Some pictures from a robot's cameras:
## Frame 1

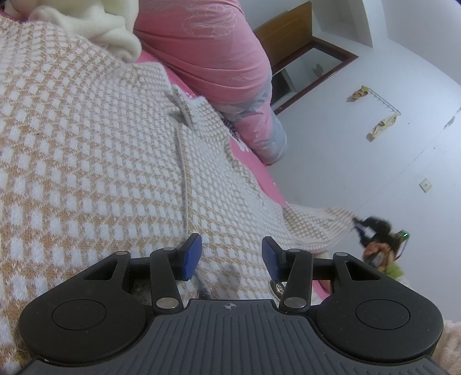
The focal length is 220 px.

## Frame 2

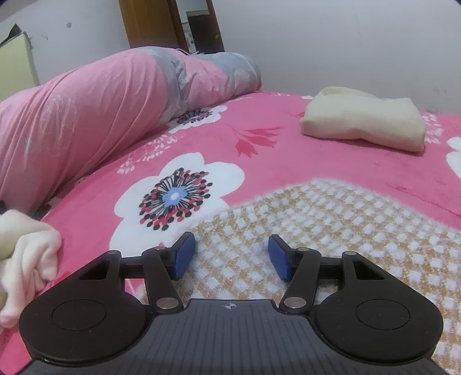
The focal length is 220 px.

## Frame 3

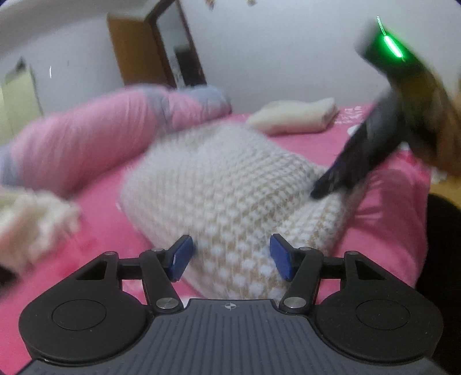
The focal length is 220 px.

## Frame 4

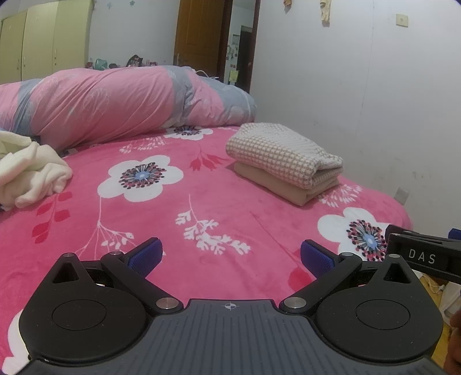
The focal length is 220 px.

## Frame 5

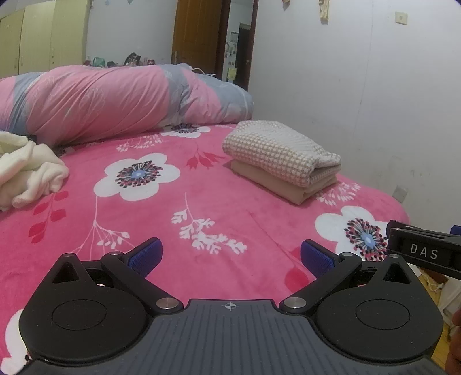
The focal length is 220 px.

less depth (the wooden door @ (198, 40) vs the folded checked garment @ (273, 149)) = folded checked garment
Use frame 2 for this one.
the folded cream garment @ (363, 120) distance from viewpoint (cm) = 32.7
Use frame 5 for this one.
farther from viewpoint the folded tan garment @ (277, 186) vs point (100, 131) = point (100, 131)
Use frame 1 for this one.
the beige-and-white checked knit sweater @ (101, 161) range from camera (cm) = 12.3
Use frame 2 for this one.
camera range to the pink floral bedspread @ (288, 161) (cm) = 35.6
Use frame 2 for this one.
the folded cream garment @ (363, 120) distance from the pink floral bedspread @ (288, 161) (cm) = 16.7
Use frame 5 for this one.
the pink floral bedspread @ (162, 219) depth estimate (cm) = 42.9
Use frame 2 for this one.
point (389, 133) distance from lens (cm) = 29.5
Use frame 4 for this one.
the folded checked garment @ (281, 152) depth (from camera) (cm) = 51.4
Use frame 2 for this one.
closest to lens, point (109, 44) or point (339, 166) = point (339, 166)
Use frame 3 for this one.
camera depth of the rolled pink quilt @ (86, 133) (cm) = 58.2
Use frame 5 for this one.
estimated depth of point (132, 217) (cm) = 42.3
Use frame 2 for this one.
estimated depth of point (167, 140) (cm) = 55.0
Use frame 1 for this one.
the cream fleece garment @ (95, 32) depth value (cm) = 16.0
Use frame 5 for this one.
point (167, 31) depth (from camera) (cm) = 182.7
